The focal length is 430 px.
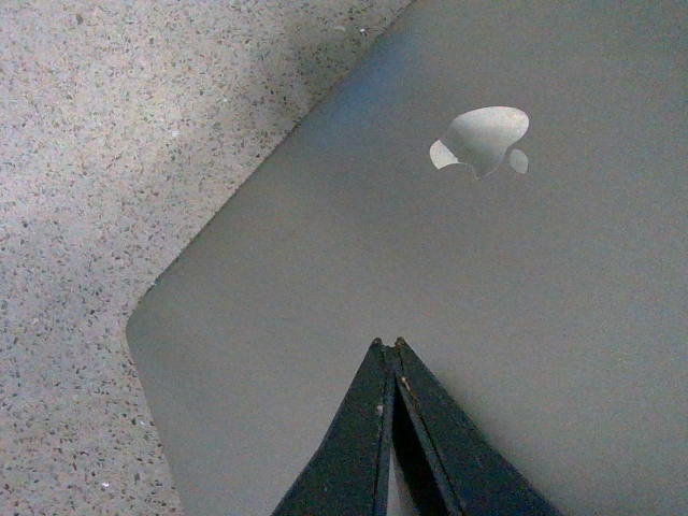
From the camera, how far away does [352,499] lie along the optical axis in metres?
0.06

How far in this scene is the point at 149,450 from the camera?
19.1 cm

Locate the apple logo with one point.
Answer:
(482, 140)

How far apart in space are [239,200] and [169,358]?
81mm

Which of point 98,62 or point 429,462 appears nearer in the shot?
point 429,462

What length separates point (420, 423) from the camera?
0.239 ft

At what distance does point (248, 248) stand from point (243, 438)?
3.28 inches

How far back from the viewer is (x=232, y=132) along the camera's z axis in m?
0.22

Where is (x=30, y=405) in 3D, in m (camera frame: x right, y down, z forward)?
(-0.149, 0.067, 0.202)

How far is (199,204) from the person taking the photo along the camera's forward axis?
215 millimetres

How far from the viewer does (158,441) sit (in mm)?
191

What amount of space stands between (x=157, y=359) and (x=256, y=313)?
0.168ft

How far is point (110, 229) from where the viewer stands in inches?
8.58

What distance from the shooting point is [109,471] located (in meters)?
0.19

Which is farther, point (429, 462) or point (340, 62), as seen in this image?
point (340, 62)

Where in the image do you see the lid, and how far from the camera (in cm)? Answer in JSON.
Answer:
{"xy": [300, 258], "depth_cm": 19.4}

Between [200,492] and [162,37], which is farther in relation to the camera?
[162,37]

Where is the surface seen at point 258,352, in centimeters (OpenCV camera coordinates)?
(-3.7, 3.8, 18.6)

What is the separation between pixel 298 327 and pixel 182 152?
0.11 metres
